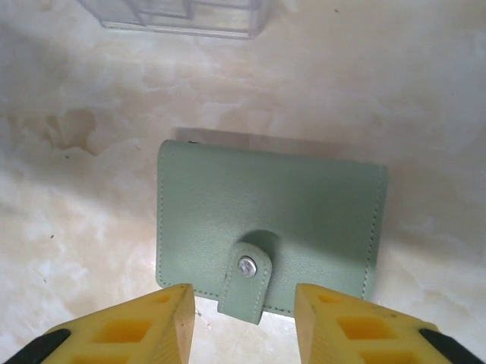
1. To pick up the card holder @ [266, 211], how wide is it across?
about 0.105 m
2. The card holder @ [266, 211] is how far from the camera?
about 0.133 m
